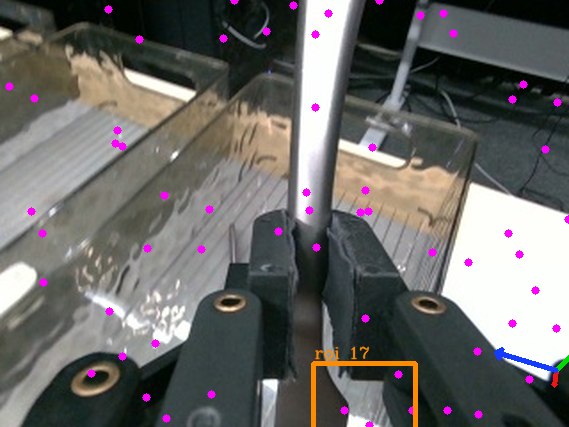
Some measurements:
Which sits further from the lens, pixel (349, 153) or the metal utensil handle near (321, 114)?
I'd go with pixel (349, 153).
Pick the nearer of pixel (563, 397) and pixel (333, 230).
I'd say pixel (563, 397).
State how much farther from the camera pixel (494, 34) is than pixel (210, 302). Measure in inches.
It's 50.0 in farther away.
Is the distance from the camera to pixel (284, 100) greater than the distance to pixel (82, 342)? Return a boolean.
true
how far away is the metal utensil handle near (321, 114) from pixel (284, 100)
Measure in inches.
Best guess: 8.3 in.
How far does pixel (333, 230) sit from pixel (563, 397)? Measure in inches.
2.2 in or so.
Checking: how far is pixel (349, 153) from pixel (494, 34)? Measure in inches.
Around 53.6 in.
